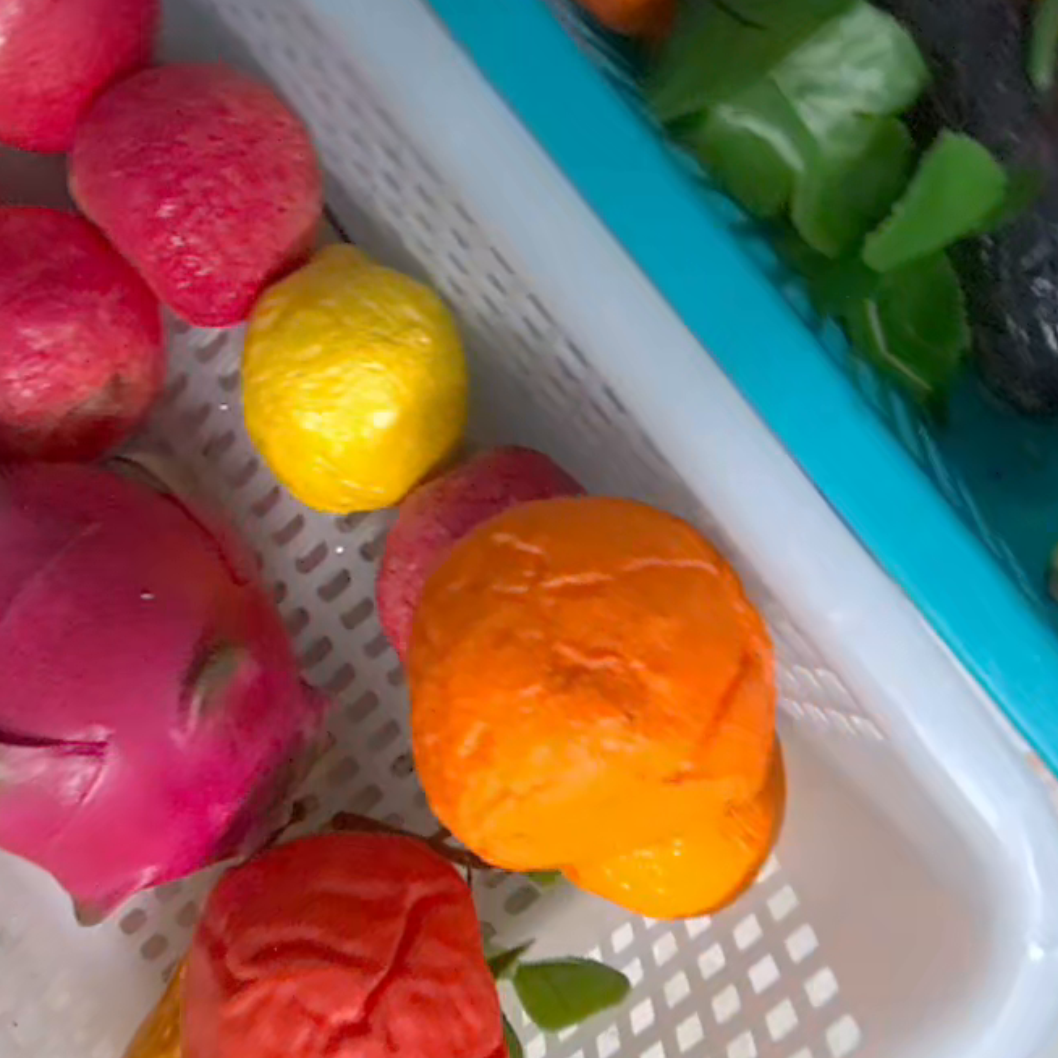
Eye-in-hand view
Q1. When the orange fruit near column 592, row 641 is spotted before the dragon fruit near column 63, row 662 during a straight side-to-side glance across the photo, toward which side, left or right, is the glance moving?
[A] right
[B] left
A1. B

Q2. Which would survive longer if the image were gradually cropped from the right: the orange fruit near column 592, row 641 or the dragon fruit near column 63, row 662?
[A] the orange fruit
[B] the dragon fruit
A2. B

